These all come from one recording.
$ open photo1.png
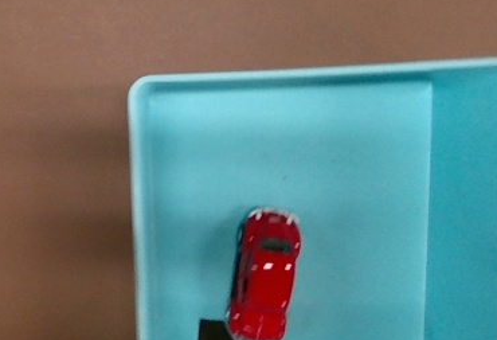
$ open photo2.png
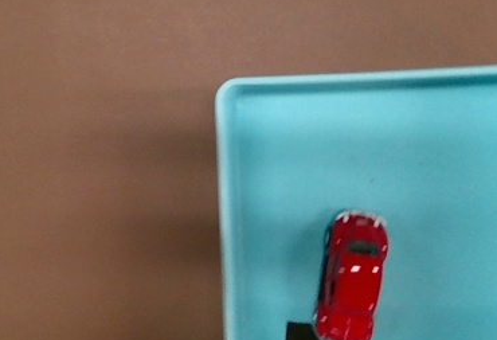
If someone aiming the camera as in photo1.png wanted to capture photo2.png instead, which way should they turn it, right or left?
left

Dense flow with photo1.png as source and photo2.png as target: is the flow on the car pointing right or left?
right

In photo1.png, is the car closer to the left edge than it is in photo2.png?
yes

